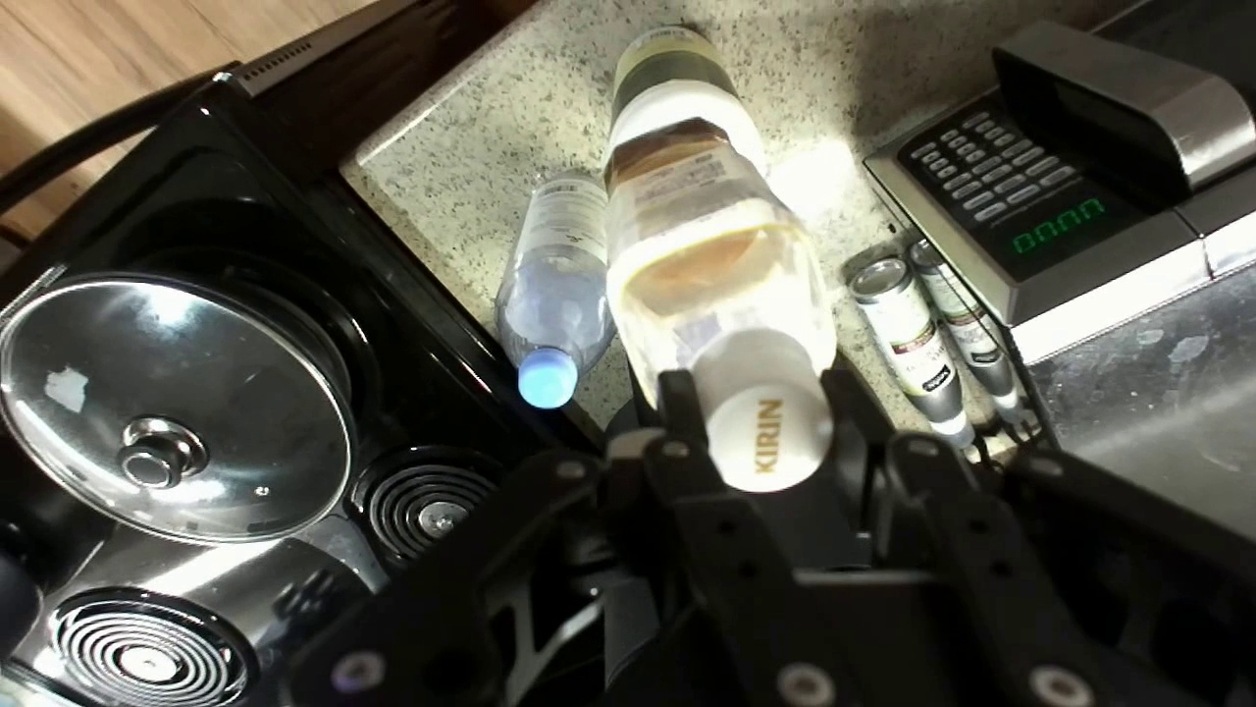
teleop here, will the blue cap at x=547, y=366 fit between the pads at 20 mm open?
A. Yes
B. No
B
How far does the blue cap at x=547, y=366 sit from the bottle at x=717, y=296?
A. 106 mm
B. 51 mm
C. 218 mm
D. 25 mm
C
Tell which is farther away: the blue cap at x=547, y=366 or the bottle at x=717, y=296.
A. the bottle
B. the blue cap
B
